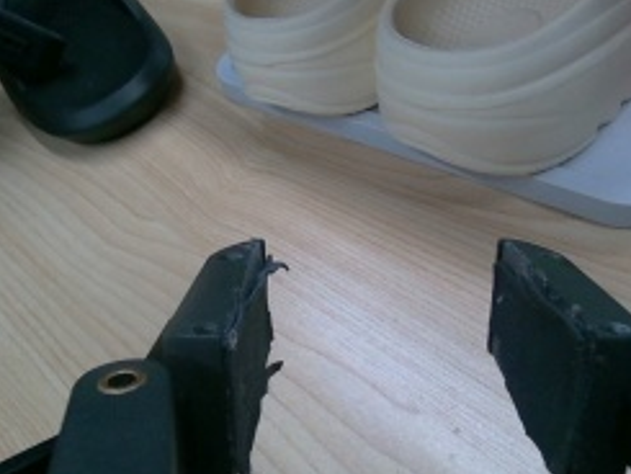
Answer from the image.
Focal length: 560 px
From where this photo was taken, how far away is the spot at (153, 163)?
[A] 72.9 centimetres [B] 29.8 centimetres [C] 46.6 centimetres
B
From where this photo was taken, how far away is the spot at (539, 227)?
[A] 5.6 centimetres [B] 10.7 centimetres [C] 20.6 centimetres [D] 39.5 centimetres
C
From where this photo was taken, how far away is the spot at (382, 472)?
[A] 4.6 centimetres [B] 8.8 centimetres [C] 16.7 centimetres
C
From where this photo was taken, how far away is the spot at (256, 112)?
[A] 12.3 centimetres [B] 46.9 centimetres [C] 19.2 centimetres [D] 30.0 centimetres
D
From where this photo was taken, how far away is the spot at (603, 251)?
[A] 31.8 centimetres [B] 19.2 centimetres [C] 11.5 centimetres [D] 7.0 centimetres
B
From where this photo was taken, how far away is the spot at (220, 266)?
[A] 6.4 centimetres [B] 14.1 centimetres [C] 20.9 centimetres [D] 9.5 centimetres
D
